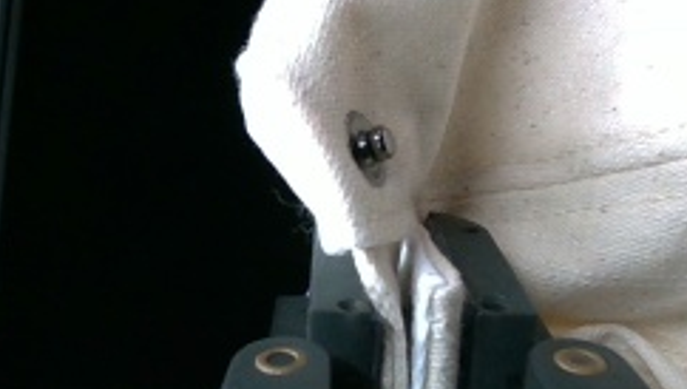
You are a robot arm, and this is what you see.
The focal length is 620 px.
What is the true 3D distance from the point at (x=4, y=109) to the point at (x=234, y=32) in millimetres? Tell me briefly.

Straight line: 423 mm.

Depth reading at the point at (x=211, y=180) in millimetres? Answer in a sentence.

That's 1179 mm.

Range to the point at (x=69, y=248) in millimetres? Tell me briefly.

Looks like 1075 mm.

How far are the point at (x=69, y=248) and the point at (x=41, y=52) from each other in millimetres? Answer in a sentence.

It's about 335 mm.

